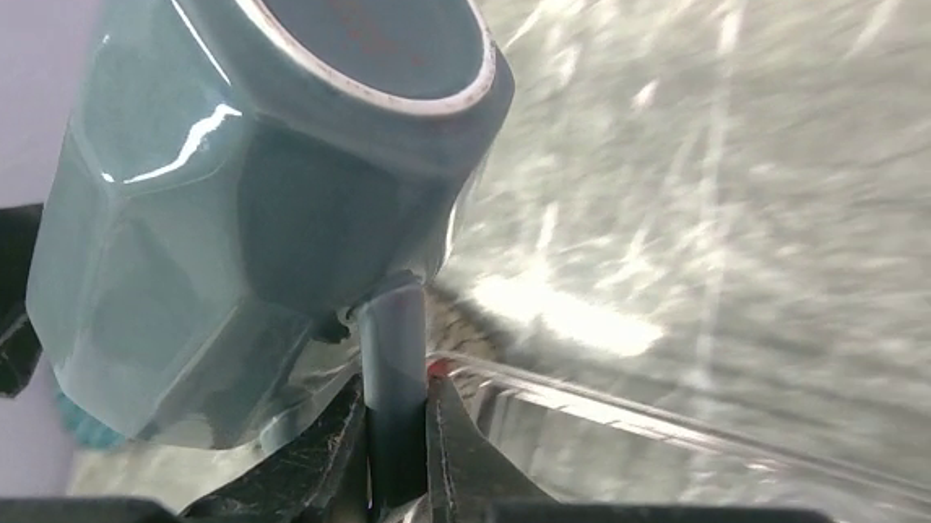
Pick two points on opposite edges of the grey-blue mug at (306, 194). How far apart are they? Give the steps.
True size: about 6.4 cm
Edge pixels: (69, 125), (449, 236)
Size in pixels = sqrt((449 - 69)^2 + (236 - 125)^2) = 396 px
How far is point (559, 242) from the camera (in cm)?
41.9
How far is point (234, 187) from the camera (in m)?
0.089
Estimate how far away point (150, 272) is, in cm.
10.4
